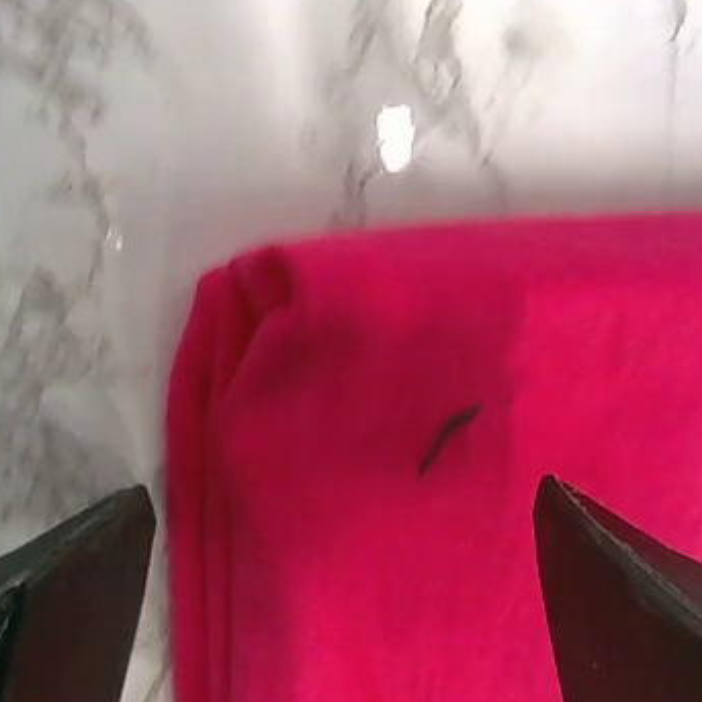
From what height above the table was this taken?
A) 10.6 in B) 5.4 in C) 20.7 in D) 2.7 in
B)
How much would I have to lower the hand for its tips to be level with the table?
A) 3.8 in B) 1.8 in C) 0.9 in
C)
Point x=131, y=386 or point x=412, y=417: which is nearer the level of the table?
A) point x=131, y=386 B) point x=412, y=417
A)
